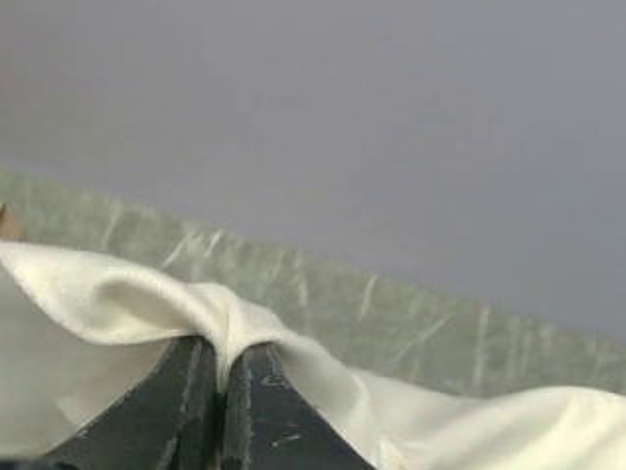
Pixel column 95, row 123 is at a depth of 25 inches.
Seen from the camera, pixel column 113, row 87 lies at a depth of 24 inches.
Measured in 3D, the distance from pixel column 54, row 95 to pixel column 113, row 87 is 2 inches.
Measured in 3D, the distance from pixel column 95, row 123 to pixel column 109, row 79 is 2 inches.
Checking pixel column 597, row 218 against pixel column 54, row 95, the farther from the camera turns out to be pixel column 597, row 218.
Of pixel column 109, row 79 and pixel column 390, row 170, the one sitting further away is pixel column 390, row 170.
